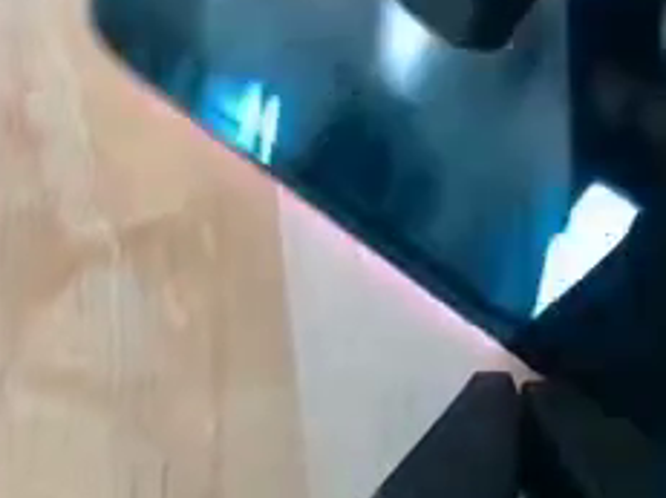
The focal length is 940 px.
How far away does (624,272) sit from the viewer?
0.309 feet

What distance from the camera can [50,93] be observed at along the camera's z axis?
0.398 ft

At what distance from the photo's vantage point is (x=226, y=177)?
114mm

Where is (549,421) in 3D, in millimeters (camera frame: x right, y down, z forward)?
(21, 17, 87)

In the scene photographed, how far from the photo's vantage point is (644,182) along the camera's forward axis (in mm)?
91

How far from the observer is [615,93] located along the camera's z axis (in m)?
0.089

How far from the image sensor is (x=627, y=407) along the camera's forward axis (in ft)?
0.317

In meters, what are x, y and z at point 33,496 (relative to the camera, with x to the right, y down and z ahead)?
(-0.033, 0.028, 0.108)

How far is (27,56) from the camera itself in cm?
12.3

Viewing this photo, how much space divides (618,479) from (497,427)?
0.59 inches

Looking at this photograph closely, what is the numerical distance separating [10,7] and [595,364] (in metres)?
0.087

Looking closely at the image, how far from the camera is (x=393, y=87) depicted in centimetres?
10.2

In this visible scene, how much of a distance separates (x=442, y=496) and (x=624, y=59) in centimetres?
4.5

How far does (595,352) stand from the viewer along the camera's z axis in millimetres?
97

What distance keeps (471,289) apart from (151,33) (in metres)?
0.050

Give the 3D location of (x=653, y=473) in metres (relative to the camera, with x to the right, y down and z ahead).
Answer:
(0.026, 0.019, 0.074)
